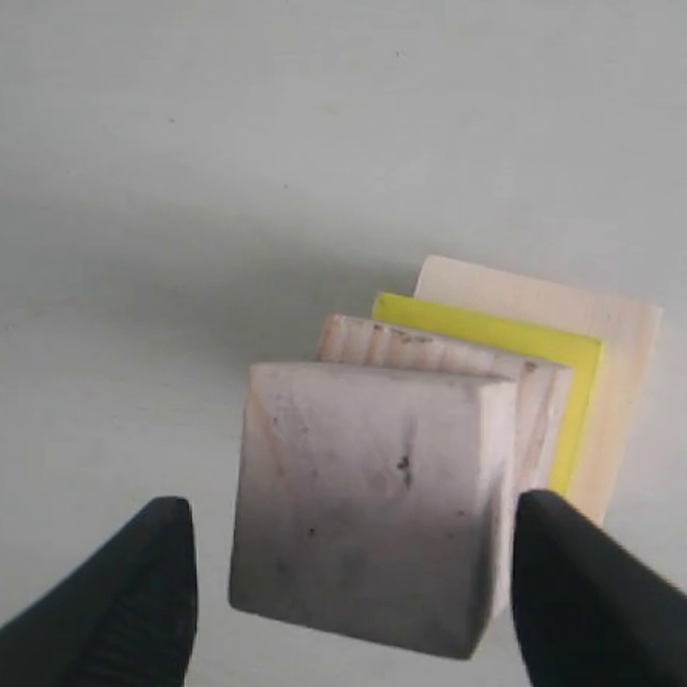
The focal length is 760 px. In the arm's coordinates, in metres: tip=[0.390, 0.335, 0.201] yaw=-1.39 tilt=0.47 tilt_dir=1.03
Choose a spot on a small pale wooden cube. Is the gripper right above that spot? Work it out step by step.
Small pale wooden cube: at (372, 480)
Spot straight below the gripper: (355, 552)
Gap right in the picture ≈ 0.003 m
Gap up in the picture ≈ 0.012 m
Picture right, in the arm's axes = (cos(yaw), sin(yaw)) = (cos(-1.39), sin(-1.39)) = (0.180, -0.984)
Picture up, in the arm's axes = (-sin(yaw), cos(yaw)) = (0.984, 0.180)
Move = gap right × picture right + gap up × picture up = 0.003 × (0.180, -0.984) + 0.012 × (0.984, 0.180) = (0.012, -0.001) m
New position = tip + move = (0.390, 0.335) + (0.012, -0.001) = (0.402, 0.334) m
Distance to move = √(0.012² + (-0.001)²) = 0.012 m
Lined up (within 0.02 m)? 0.012 < 0.02, so yes
